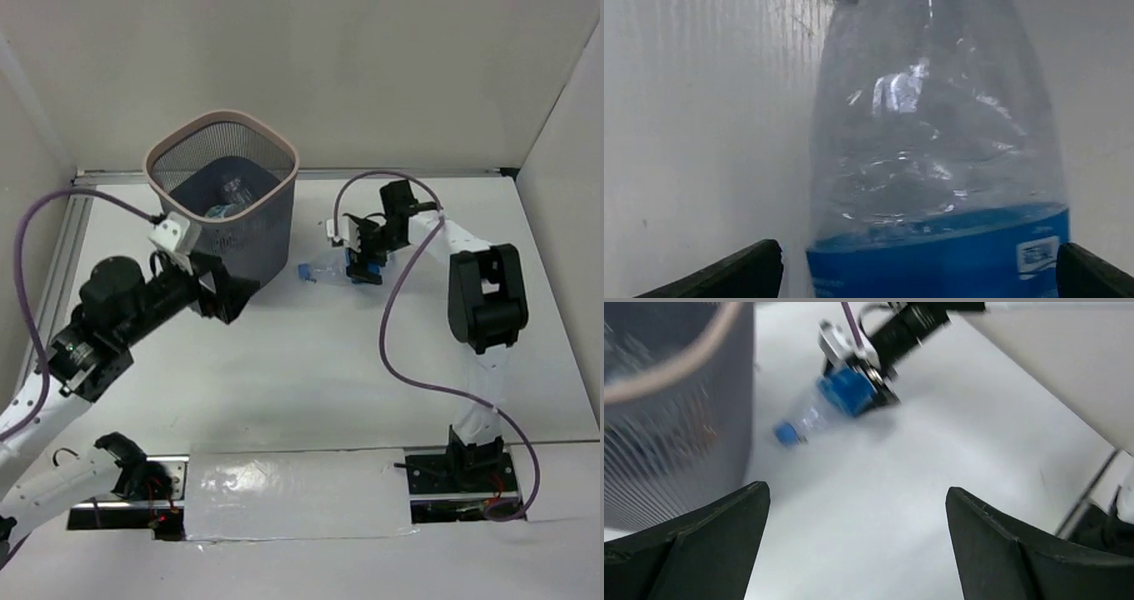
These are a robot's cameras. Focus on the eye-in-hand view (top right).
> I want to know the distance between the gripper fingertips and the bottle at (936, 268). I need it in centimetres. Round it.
approx. 1 centimetre
